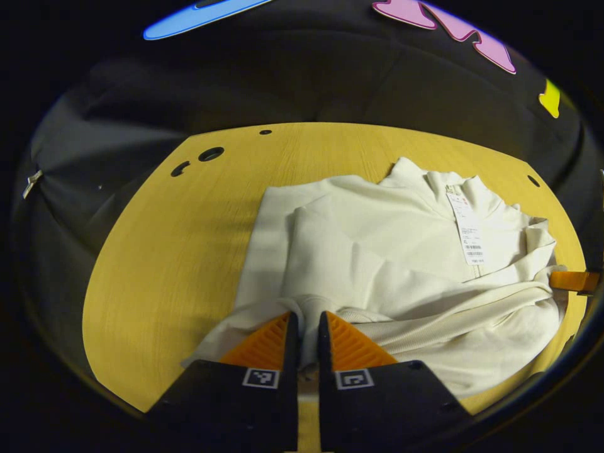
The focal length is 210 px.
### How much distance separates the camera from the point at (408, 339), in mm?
115 mm

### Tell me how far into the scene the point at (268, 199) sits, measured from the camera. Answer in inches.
9.5 in

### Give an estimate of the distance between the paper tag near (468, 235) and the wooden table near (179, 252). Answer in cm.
35.4 cm

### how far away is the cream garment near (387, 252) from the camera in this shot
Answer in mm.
185 mm

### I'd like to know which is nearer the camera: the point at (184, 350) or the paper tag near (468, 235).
the point at (184, 350)

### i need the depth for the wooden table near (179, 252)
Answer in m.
0.209 m

